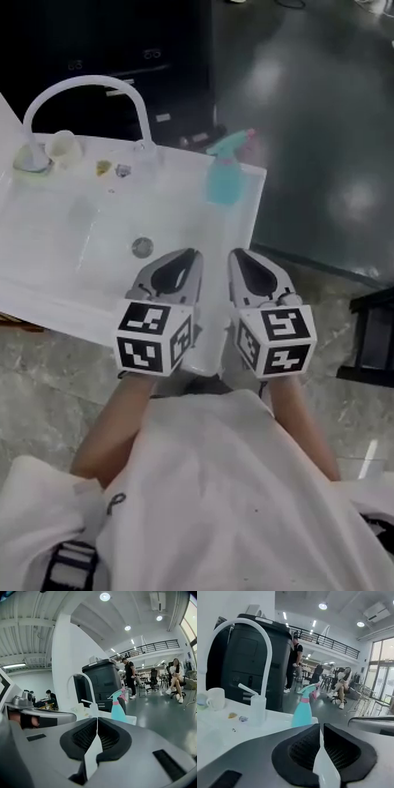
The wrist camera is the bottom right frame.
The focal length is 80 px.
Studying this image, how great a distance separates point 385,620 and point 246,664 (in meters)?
6.512

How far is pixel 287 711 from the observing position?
1.647 m

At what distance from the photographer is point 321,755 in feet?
0.718

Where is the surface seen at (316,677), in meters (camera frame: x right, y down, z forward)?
(0.853, -0.505, 3.353)

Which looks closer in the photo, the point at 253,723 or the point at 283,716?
the point at 253,723

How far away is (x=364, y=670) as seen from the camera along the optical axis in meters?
4.394

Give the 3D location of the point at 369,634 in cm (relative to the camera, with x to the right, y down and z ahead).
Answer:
(465.7, -375.3, 337.7)

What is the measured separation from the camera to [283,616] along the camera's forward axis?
4.535m

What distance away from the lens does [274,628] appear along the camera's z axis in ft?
1.880

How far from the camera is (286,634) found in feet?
2.032

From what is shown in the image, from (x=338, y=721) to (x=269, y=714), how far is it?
1.422 m

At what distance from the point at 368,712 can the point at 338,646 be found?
5.086 m

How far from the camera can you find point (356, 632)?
4237 millimetres

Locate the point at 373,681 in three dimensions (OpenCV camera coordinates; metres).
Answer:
(4.835, -0.470, 3.793)

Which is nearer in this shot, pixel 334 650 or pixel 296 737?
pixel 296 737

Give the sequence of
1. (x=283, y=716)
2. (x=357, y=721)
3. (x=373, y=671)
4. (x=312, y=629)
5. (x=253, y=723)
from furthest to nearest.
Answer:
1. (x=312, y=629)
2. (x=373, y=671)
3. (x=283, y=716)
4. (x=253, y=723)
5. (x=357, y=721)

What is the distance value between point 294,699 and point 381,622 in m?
6.399

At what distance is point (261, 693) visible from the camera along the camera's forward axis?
0.302 metres

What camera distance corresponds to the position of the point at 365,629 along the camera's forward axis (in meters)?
3.676

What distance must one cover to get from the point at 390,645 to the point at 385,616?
5.861 ft

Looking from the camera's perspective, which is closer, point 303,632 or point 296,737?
point 296,737

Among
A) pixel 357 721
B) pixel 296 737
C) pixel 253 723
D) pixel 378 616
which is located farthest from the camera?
pixel 378 616

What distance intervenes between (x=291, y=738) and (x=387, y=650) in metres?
6.423
